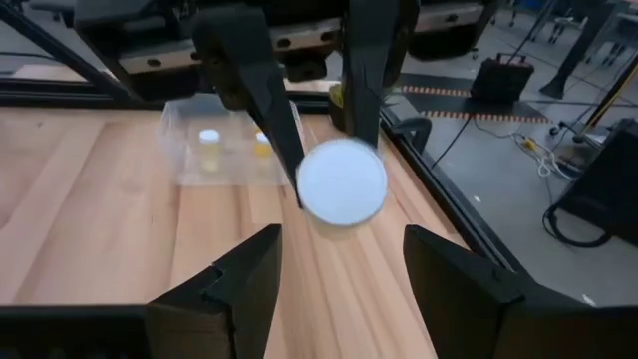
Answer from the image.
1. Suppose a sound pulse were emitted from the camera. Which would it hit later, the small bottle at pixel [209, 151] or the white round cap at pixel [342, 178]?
The small bottle
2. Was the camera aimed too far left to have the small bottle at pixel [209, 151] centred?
No
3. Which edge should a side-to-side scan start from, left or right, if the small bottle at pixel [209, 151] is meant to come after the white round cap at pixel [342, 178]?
Right
